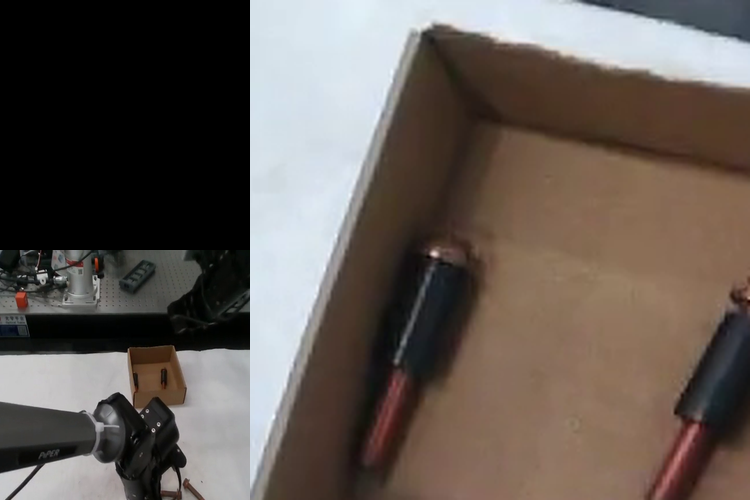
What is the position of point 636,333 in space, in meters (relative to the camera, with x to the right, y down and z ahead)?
(0.042, 0.026, 0.345)

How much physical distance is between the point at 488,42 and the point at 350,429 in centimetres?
12.1

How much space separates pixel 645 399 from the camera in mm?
339

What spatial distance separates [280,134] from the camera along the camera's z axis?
385 millimetres

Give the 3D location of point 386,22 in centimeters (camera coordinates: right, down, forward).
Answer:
(-3.8, -7.7, 39.1)

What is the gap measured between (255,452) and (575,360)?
0.337 ft

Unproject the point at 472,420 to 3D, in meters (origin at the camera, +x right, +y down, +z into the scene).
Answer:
(-0.008, 0.052, 0.346)

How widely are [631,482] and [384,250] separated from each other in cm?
10.1

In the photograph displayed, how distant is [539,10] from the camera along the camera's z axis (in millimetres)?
384

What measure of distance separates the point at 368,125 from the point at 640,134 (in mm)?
91

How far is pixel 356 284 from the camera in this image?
1.065 feet

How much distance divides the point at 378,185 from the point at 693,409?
4.36 inches

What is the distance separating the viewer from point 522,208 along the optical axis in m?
0.363

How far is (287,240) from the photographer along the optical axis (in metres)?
0.373

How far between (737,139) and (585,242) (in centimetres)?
5.7

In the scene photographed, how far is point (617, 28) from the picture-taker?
1.234ft

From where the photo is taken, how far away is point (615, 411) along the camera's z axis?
0.339 meters

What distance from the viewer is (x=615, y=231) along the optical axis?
0.355 m
